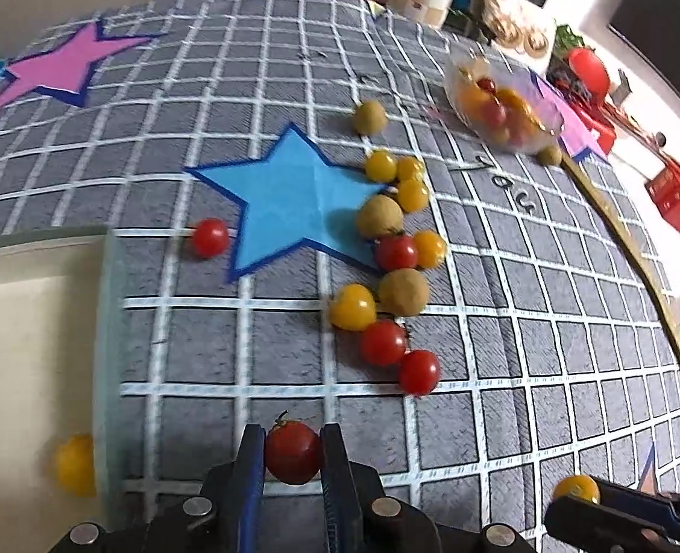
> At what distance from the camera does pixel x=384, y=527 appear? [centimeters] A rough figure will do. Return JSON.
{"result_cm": 7}
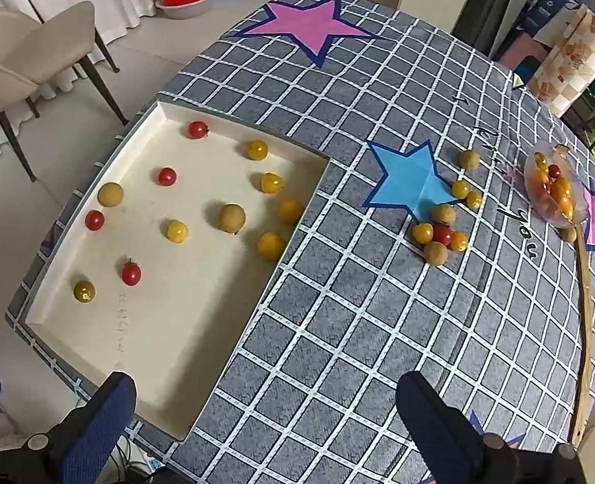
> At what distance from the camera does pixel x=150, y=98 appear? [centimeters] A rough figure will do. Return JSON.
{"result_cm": 106}
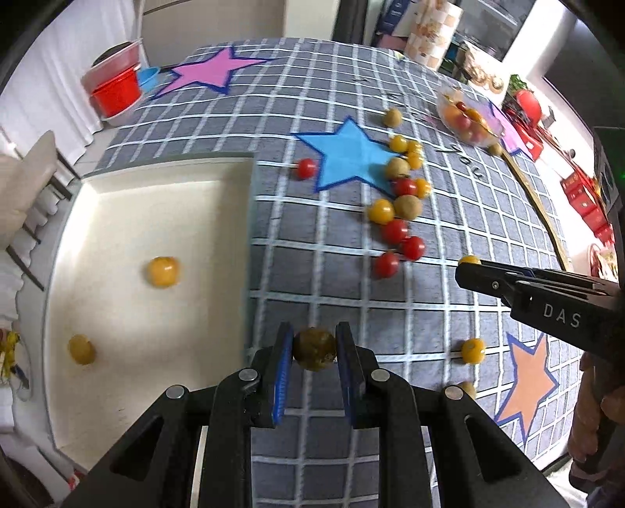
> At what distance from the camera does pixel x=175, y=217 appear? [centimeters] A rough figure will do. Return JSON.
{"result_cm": 19}
